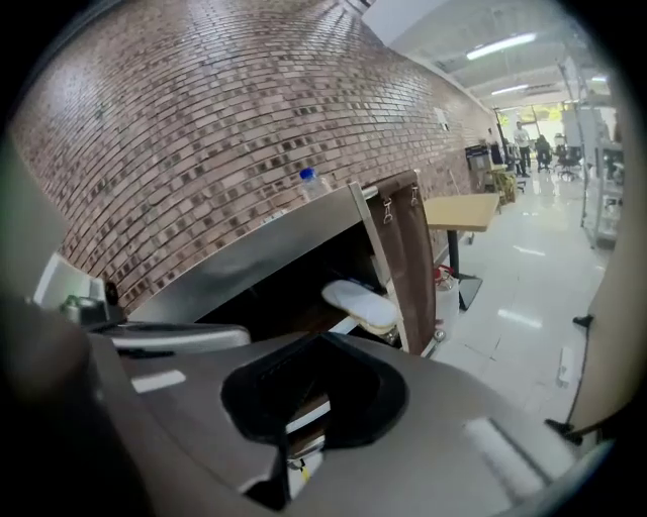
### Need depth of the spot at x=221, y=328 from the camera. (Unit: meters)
0.093

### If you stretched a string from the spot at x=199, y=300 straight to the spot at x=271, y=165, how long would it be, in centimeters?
71.3

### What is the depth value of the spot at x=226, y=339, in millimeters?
89

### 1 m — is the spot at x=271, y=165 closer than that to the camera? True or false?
true

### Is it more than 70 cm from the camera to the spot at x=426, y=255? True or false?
false

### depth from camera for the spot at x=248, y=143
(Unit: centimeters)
61.0

